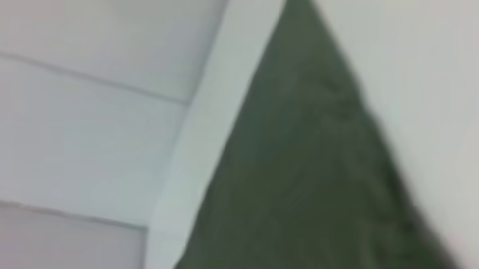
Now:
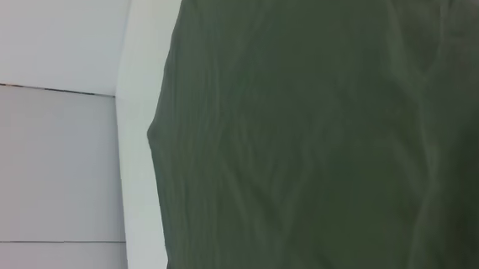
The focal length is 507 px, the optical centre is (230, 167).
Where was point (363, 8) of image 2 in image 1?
[348, 212]
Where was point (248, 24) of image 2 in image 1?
[267, 198]
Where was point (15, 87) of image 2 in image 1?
[59, 213]
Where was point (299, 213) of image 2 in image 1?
out of view
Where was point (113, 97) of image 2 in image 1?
[145, 229]
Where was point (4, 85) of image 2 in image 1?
[50, 210]
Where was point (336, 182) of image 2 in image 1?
out of view
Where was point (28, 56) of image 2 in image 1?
[76, 188]
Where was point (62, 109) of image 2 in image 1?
[97, 236]
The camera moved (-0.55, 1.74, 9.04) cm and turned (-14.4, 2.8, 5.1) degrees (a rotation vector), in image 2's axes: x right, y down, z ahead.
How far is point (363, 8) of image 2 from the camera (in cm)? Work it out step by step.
Same point in image 1: (348, 212)
Lens distortion: small
Without the rotation = (348, 212) rotated by (14.4, -2.8, -5.1) degrees = (321, 74)
Parallax in y = 74 - 8 = 66 px
Pixels from centre = 74 - 167 = -93 px
Depth = (focal length * move down - pixels from centre * move ahead) / parallax = (507 * 1.74 - (-93) * 9.04) / 66 = (882.18 - (-840.72)) / 66 = 1722.9 / 66 = 26.1 cm
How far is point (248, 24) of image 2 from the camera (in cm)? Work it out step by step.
Same point in image 1: (267, 198)
Lens distortion: small
Without the rotation = (267, 198) rotated by (14.4, -2.8, -5.1) degrees = (239, 67)
Parallax in y = 67 - 24 = 43 px
Pixels from centre = 67 - 167 = -100 px
Depth = (focal length * move down - pixels from centre * move ahead) / parallax = (507 * 1.74 - (-100) * 9.04) / 43 = (882.18 - (-904)) / 43 = 1786.18 / 43 = 41.5 cm
